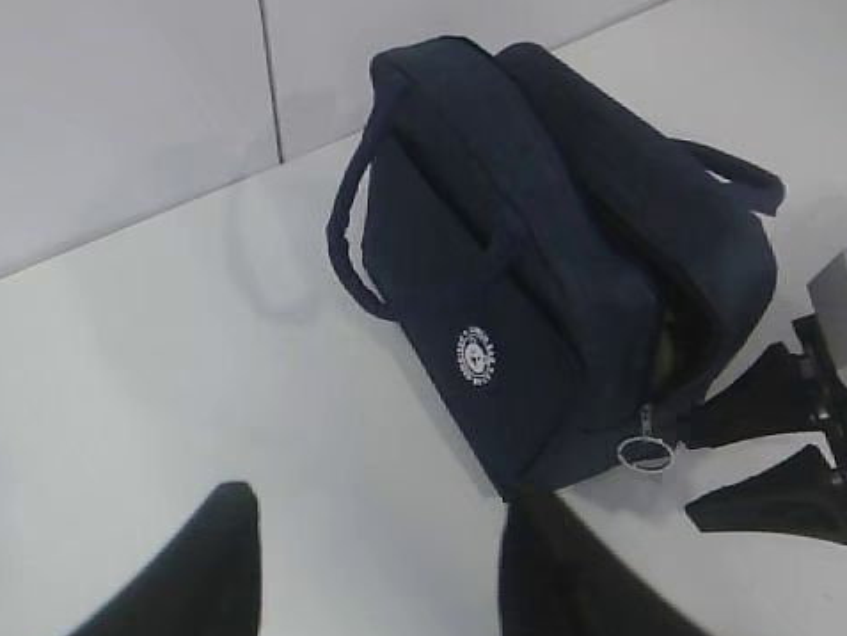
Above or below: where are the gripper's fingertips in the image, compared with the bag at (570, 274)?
below
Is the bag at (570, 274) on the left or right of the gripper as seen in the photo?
right
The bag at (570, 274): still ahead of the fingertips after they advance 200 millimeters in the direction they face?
yes
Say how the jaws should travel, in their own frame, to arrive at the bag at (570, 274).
right by 88 millimeters, down by 49 millimeters, forward by 272 millimeters
